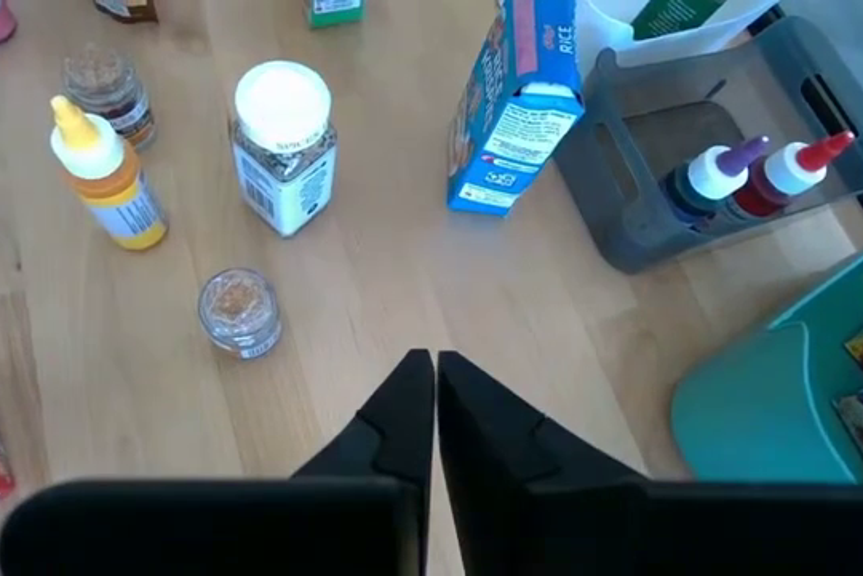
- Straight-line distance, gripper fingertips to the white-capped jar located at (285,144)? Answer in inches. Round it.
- 7 inches.
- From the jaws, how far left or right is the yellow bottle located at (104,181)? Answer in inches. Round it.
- 6 inches to the left.
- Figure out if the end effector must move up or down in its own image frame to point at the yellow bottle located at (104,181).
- Up.
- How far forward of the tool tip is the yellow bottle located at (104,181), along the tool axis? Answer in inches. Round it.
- 6 inches.
